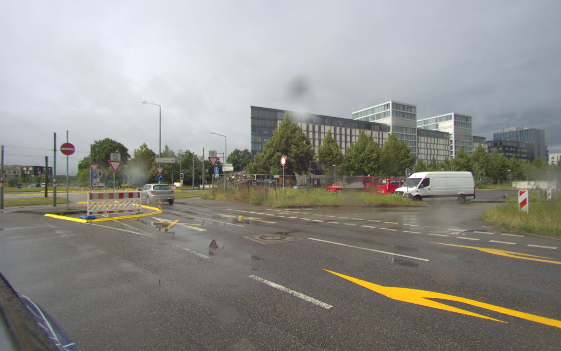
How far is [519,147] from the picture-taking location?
986 centimetres

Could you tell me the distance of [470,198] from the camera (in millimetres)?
23873

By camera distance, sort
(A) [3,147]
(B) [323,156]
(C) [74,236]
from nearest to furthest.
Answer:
(C) [74,236], (A) [3,147], (B) [323,156]

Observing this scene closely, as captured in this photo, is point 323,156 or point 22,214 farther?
point 323,156

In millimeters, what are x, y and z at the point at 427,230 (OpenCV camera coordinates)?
(11733, 4189, 22680)

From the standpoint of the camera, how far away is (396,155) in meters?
69.0

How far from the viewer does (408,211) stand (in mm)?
20031

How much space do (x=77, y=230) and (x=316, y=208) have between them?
40.9 ft

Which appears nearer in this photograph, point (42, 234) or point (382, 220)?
point (42, 234)

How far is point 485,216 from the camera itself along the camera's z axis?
12.9 m

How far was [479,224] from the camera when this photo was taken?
10751 millimetres

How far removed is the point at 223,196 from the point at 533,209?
1831 cm

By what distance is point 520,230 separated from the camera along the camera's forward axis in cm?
895

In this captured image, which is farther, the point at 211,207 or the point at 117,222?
the point at 211,207

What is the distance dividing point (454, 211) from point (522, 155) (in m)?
15.0

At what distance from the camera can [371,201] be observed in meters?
19.5

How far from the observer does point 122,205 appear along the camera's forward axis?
766 inches

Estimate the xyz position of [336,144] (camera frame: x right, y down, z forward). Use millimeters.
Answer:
(12702, -6088, 61046)

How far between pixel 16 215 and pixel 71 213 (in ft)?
9.10

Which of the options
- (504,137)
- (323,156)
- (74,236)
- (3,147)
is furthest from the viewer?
(323,156)

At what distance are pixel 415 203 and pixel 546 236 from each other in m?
12.6

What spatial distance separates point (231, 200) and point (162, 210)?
22.1 ft

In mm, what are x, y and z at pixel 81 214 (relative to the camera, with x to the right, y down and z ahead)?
(-9096, 1810, 13644)
